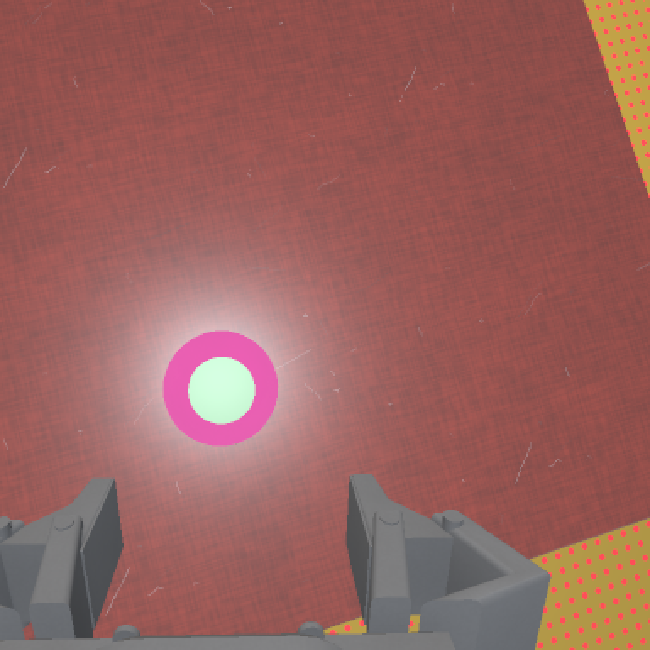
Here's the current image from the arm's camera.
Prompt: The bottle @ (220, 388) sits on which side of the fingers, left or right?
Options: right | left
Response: left

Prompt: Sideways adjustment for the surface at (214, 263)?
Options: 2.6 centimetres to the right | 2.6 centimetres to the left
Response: 2.6 centimetres to the left

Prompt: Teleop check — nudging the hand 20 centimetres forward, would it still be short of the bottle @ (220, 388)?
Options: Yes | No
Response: No

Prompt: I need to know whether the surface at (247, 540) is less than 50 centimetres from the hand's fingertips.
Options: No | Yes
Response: Yes

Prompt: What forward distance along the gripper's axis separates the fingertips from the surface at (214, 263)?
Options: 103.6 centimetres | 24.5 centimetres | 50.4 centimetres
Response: 24.5 centimetres

